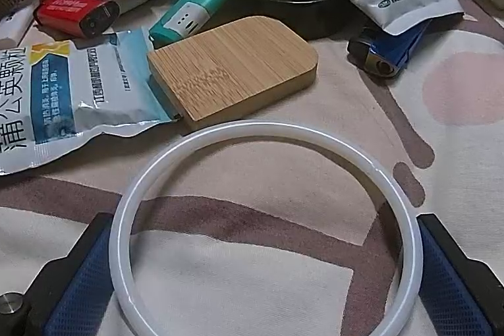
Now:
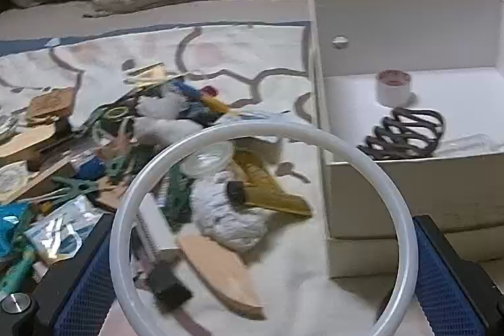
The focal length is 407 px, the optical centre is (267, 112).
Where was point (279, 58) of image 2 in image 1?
out of view
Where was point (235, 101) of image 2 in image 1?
out of view
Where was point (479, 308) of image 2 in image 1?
on the gripper
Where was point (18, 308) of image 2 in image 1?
on the gripper
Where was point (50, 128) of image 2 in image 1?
out of view
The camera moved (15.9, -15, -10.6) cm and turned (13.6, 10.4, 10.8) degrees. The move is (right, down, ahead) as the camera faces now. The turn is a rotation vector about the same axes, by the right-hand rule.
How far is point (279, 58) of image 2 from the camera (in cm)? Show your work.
Match in image 1: out of view, so can't triangulate
Depth by eye: about 56.3 cm
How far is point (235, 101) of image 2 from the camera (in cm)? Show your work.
Match in image 1: out of view, so can't triangulate
Depth by eye: about 50.2 cm
